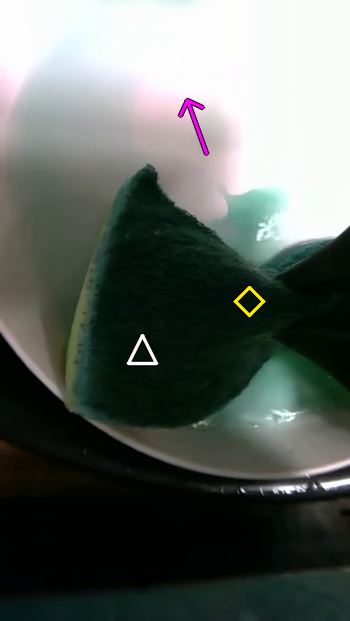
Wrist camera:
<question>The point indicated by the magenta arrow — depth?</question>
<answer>10.3cm</answer>
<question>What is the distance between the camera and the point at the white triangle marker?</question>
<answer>8.3cm</answer>
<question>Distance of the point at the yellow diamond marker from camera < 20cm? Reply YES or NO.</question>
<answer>YES</answer>
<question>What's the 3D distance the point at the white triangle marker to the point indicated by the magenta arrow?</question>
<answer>8.3cm</answer>
